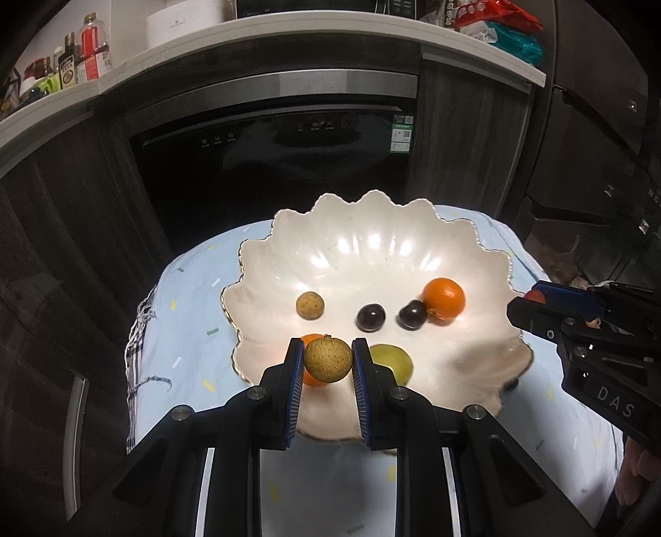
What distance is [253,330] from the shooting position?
0.670 ft

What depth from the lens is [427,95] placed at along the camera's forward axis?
372 millimetres

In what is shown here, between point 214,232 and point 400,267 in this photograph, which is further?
point 214,232

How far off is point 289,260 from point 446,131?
0.452 meters

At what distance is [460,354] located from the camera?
0.713 ft

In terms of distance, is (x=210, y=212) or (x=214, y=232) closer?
(x=210, y=212)

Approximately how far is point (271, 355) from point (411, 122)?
0.486 meters

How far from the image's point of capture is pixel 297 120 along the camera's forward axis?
40.1 cm

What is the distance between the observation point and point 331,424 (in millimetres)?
152

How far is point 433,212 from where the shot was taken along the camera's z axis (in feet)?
0.942

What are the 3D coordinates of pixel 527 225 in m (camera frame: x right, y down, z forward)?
(0.540, -0.150, 0.517)

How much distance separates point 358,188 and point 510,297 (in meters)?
0.408

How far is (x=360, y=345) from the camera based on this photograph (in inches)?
4.45

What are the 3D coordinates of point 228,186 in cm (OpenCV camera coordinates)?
(-21.0, -20.0, 48.2)

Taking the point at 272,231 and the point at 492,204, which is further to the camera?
the point at 492,204

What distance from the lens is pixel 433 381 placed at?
0.672 ft

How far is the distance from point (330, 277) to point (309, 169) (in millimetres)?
299
